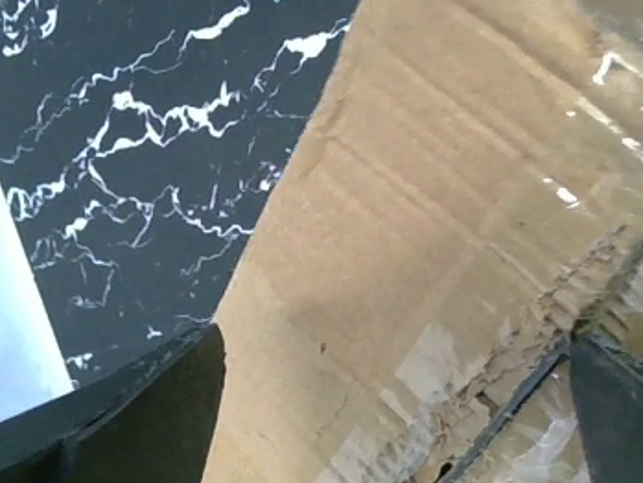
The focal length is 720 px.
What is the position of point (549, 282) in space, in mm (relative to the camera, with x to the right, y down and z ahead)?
(45, 8, 137)

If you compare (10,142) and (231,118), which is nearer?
(231,118)

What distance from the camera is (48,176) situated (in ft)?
1.847

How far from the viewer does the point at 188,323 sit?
49.3cm

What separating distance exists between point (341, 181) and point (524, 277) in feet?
0.149

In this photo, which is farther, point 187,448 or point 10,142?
point 10,142

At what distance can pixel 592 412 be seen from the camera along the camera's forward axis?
125mm

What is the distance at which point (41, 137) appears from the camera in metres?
0.557

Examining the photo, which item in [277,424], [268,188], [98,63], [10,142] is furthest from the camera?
[10,142]

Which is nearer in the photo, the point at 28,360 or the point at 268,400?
the point at 268,400

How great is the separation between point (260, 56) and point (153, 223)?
15.0cm

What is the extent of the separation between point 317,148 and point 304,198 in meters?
0.013

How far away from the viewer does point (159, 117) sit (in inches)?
18.41

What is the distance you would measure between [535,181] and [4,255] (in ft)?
1.873

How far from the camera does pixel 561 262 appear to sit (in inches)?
5.29

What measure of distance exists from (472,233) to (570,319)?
26 millimetres

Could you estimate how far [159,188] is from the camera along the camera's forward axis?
0.483m

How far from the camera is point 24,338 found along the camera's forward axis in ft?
2.026

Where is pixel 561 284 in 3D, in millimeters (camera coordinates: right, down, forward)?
(47, 8, 136)

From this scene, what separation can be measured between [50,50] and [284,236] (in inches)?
16.41

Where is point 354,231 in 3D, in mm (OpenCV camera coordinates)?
(8, -2, 161)

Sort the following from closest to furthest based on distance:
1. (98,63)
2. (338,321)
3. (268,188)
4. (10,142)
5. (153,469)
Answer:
(153,469)
(338,321)
(268,188)
(98,63)
(10,142)

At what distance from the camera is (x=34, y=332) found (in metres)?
0.617
